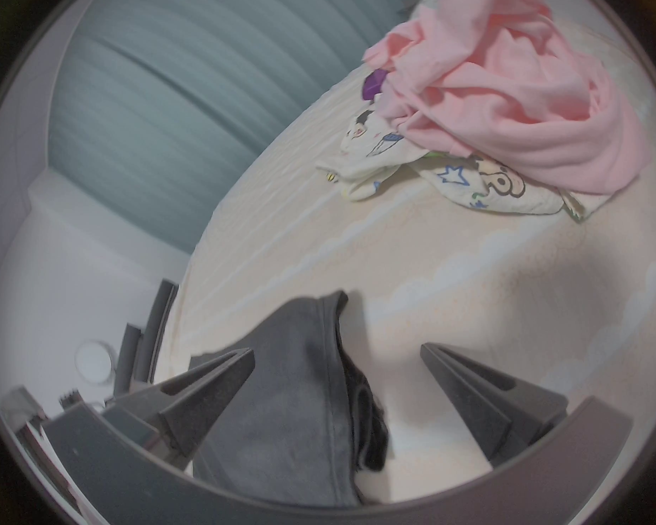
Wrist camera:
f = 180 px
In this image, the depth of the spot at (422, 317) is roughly 94 millimeters.
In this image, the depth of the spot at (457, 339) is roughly 77 millimeters.
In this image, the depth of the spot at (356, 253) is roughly 147 millimeters.
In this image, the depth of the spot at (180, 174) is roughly 1257 millimeters.
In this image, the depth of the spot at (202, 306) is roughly 387 millimeters.
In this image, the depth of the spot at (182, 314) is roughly 537 millimeters.
